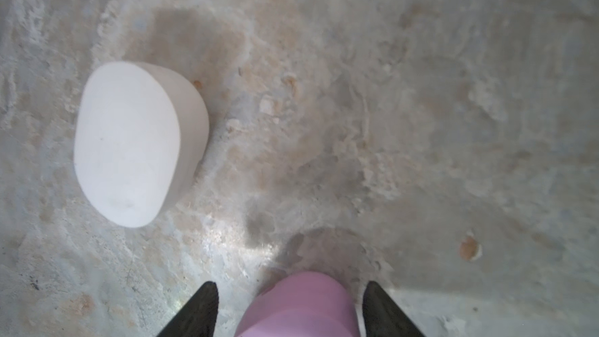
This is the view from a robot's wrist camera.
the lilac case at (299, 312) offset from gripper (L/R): 0.4 centimeters right
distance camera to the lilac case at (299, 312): 8.1 centimeters
